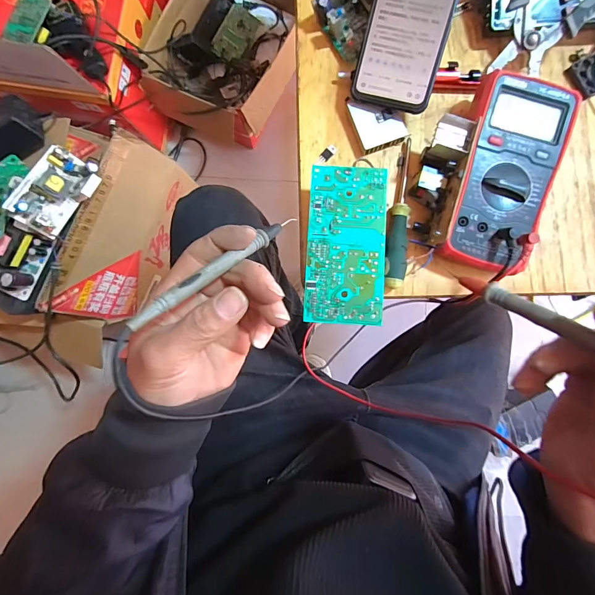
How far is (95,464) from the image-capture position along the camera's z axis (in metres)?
0.254

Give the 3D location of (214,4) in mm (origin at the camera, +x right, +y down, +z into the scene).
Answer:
(-202, -718, 829)

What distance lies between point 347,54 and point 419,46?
7.7 cm

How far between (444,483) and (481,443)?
7.5 cm

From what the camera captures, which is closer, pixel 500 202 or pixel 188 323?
pixel 188 323

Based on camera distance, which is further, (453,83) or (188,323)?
(453,83)

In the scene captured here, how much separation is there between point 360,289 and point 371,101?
0.191m

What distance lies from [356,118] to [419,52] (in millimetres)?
81

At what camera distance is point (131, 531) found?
0.841ft

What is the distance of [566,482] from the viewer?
0.661 feet

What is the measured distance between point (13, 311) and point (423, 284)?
1.963 feet

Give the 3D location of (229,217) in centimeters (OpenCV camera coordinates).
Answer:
(-7.6, -9.3, 40.8)

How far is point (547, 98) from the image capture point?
1.033 feet

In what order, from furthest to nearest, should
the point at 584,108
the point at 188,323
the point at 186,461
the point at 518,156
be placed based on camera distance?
the point at 584,108 > the point at 518,156 > the point at 186,461 > the point at 188,323

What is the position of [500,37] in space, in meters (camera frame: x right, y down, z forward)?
(0.216, -0.278, 0.356)

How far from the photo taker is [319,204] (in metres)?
0.334

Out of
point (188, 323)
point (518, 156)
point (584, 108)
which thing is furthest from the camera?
point (584, 108)

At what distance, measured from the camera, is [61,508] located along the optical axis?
0.246m

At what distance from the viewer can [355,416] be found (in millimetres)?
514

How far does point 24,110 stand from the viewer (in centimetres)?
59.5

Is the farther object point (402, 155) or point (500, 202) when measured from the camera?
point (402, 155)

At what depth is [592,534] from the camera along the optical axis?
204mm

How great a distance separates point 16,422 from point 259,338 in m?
1.073
